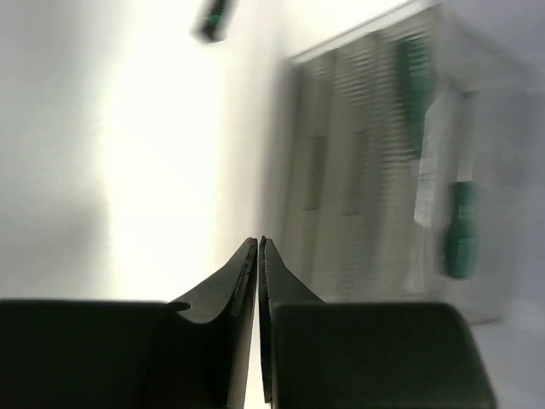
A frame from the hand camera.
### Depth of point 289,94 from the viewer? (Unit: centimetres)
35.3

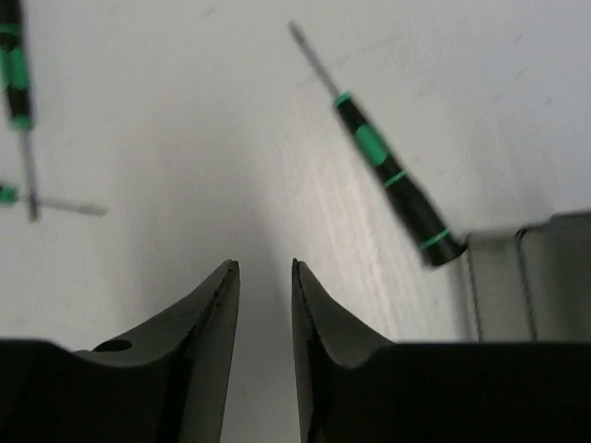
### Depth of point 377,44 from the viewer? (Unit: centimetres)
22.2

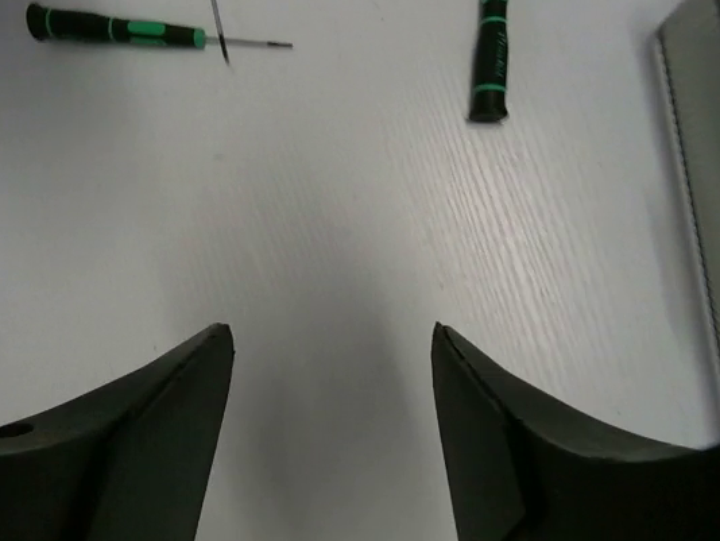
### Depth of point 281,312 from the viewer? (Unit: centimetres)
28.7

